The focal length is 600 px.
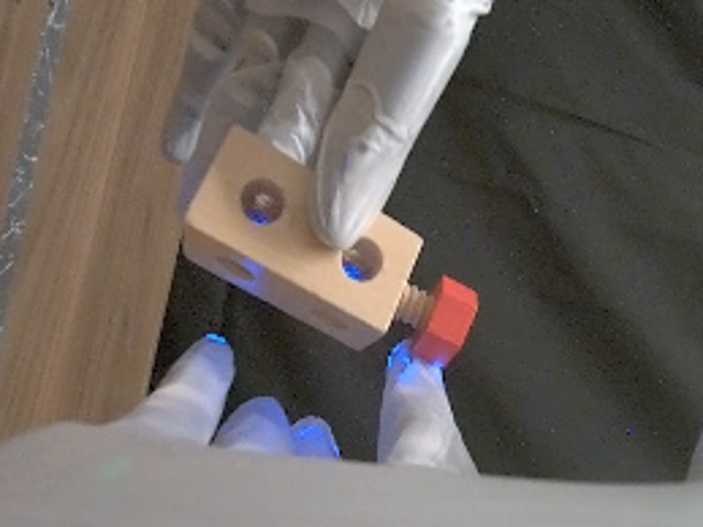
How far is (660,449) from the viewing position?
582 mm

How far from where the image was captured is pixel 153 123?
49.2cm

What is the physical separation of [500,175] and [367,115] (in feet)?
1.62

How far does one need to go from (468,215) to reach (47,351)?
40.1cm

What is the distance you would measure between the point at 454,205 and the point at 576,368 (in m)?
0.20

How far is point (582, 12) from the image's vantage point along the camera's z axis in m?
0.67

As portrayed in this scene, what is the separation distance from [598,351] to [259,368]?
0.34m

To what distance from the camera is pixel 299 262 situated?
16.9cm

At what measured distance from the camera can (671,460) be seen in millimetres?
580

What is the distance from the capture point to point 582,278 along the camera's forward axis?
2.015 feet

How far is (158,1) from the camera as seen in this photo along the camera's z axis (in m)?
0.47

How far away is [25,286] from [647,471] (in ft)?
1.86

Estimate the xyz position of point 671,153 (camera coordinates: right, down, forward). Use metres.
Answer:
(0.343, -0.106, 0.639)

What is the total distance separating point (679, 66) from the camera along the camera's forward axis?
2.152 feet

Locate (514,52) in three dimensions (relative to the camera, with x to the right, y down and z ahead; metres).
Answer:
(0.174, -0.199, 0.658)

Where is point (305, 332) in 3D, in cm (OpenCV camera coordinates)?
(-4.3, 6.4, 58.9)

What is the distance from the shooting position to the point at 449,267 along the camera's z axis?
0.62 meters

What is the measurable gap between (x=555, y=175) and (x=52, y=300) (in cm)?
47.7
